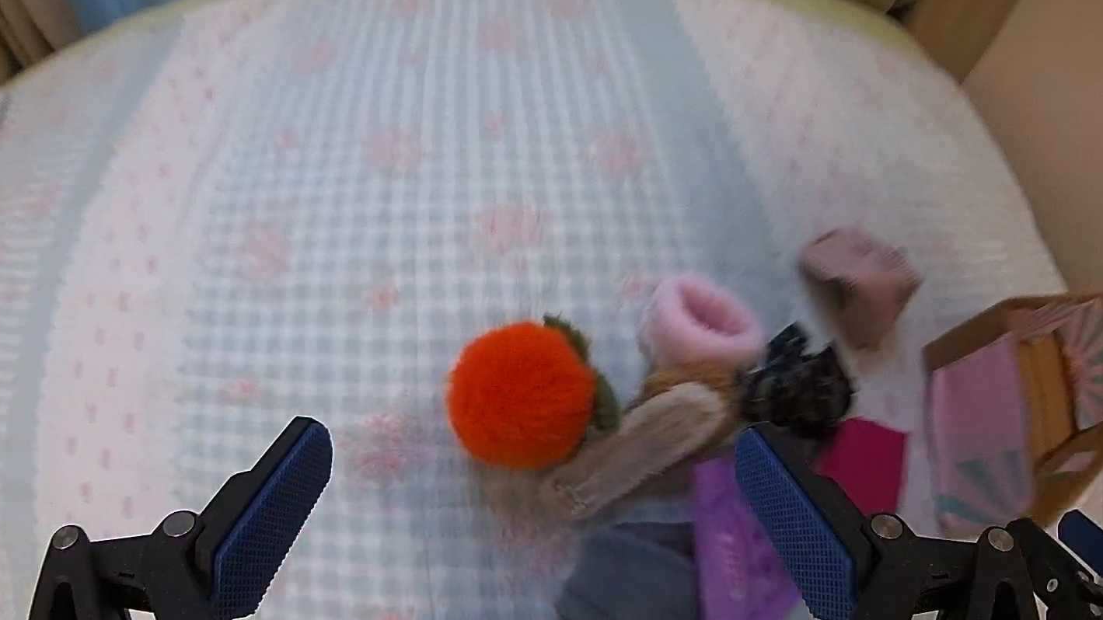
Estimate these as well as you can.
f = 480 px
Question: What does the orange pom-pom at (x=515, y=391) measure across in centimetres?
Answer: 7.4 centimeters

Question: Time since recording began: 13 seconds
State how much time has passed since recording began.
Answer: 13 seconds have passed since recording began.

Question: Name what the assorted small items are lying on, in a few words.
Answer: on a pastel checked fabric

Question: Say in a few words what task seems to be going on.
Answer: picking up or sorting small items

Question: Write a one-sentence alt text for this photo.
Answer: An open gripper hovers over a fuzzy orange ball and other small items on a pastel checked cloth.

